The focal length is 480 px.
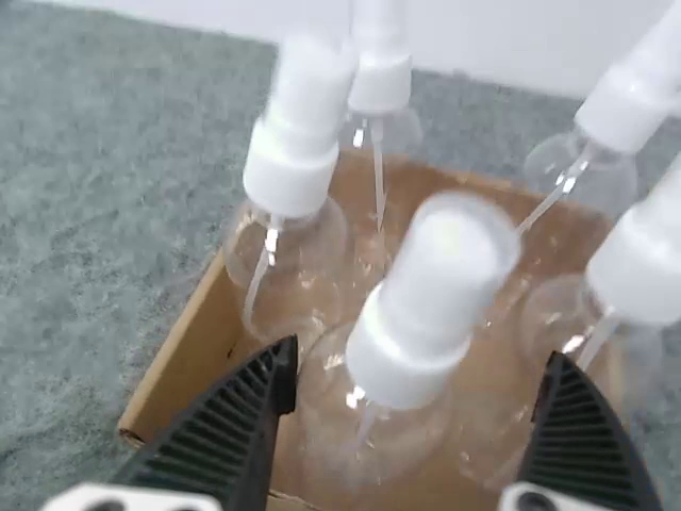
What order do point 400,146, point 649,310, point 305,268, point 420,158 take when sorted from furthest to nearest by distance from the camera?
point 420,158, point 400,146, point 305,268, point 649,310

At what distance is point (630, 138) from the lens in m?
0.152

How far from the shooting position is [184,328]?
0.171 metres

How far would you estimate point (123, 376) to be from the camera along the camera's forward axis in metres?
0.211

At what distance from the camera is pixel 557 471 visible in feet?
0.267

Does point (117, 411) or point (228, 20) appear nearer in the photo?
point (117, 411)

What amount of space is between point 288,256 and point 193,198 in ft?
0.515

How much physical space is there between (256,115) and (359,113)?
179 millimetres

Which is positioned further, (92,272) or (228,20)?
(228,20)

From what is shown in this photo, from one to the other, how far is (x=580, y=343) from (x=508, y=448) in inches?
3.23

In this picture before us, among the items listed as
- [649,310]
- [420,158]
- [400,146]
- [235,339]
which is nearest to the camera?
[649,310]

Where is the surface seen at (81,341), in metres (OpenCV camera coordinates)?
(-0.123, 0.039, 0.220)

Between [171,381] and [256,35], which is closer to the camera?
[171,381]

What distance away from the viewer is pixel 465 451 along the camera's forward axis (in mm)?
198

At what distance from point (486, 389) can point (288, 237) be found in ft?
0.415

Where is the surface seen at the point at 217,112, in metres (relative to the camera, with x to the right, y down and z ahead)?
(-0.092, -0.100, 0.333)

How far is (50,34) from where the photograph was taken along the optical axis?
15.14 inches

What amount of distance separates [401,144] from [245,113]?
187 millimetres

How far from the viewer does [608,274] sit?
0.392ft

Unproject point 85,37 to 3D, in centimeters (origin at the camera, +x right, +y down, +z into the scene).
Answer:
(-21.2, -17.5, 38.4)

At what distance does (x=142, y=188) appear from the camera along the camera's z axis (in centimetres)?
28.3

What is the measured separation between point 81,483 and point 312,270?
0.127 metres

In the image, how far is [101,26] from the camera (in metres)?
0.396
